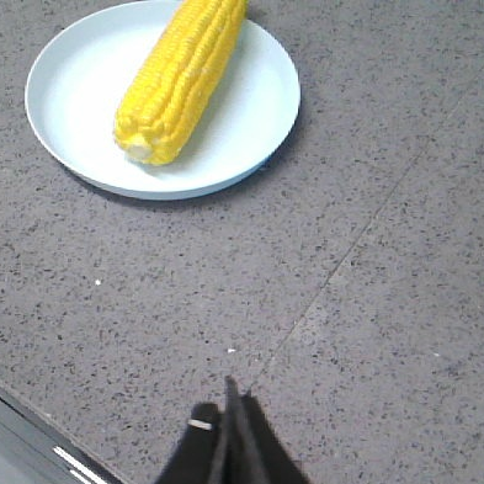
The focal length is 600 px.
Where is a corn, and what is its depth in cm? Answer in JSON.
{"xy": [165, 101], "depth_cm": 36.2}
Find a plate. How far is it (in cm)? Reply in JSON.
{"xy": [80, 76], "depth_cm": 43.4}
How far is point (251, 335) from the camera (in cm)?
33.8
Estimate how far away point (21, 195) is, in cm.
38.5
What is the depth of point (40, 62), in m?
0.420
